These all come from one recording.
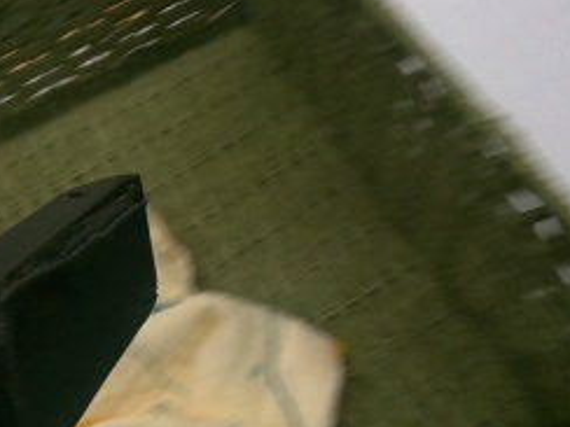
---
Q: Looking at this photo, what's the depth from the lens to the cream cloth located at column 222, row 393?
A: The cream cloth located at column 222, row 393 lies at roughly 0.218m from the camera.
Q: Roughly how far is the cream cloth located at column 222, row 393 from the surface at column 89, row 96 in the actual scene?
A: A straight line from the cream cloth located at column 222, row 393 to the surface at column 89, row 96 would be 0.175m long.
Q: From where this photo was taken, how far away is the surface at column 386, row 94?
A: The estimated depth of the surface at column 386, row 94 from the camera is 0.172m.
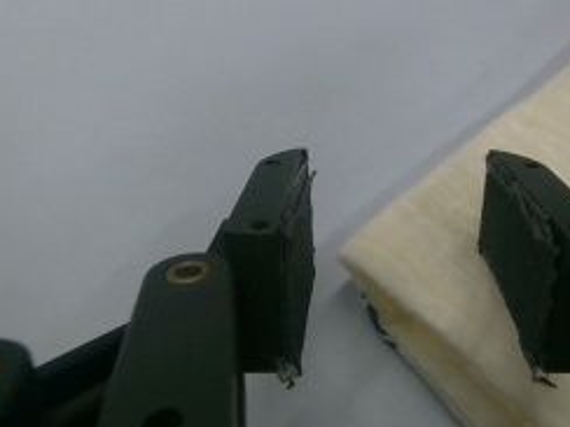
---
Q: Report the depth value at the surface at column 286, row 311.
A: The scene depth at the surface at column 286, row 311 is 0.081m.
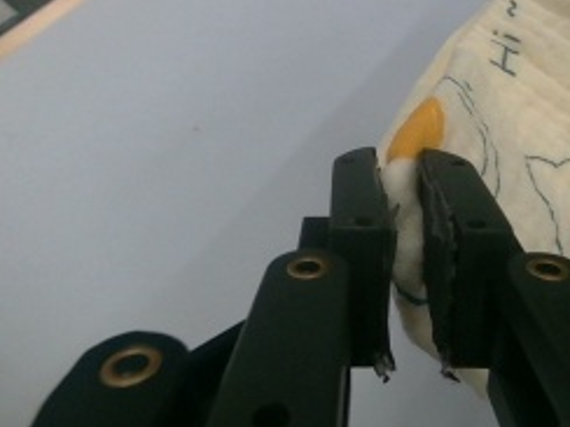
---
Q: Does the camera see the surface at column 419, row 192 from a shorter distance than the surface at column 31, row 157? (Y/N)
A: Y.
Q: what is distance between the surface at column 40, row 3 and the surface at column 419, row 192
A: From the surface at column 40, row 3 to the surface at column 419, row 192 it is 1.494m.
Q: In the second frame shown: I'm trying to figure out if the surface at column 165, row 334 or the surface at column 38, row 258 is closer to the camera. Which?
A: For the surface at column 165, row 334 versus the surface at column 38, row 258, closer to the camera is the surface at column 165, row 334.
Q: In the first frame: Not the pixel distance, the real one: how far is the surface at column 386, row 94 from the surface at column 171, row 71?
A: distance from the surface at column 386, row 94 to the surface at column 171, row 71 is roughly 0.159m
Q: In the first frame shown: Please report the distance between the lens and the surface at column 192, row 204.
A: The surface at column 192, row 204 sits 0.259m from the camera.
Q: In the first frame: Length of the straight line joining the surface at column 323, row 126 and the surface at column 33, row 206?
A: The straight-line distance between the surface at column 323, row 126 and the surface at column 33, row 206 is 0.148m.
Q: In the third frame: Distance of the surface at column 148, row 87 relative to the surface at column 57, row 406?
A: The vector from the surface at column 57, row 406 to the surface at column 148, row 87 has a length of 0.259m.
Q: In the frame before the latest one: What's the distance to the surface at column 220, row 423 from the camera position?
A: The distance from the camera to the surface at column 220, row 423 is 0.052m.
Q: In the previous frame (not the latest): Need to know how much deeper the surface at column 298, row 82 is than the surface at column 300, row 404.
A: Taking the surface at column 300, row 404 as the reference, the surface at column 298, row 82 is farther away by 0.039m.
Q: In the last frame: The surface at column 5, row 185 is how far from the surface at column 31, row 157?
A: The distance of the surface at column 31, row 157 from the surface at column 5, row 185 is about 0.019m.
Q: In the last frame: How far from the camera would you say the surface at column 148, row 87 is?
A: The surface at column 148, row 87 has a depth from the camera of 0.294m.
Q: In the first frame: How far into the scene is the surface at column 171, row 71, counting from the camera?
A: From the lens, the surface at column 171, row 71 is about 0.292m away.
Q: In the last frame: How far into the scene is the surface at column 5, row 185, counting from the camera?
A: From the look of it, the surface at column 5, row 185 is 0.282m from the camera.
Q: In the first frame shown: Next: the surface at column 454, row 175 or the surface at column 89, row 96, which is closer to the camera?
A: In the depth comparison of the surface at column 454, row 175 and the surface at column 89, row 96, the closer one is the surface at column 454, row 175.
